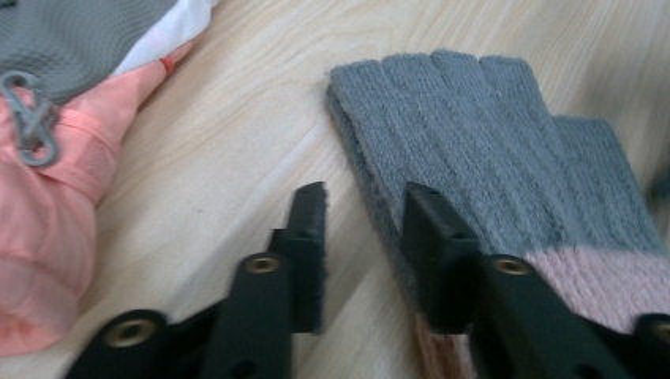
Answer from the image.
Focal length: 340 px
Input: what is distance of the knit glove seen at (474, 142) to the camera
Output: 0.131 m
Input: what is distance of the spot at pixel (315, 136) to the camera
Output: 0.148 m
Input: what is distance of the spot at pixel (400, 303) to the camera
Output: 0.126 m
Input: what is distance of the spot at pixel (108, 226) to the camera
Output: 0.121 m
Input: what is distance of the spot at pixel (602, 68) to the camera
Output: 0.195 m
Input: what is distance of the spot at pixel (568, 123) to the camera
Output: 0.152 m
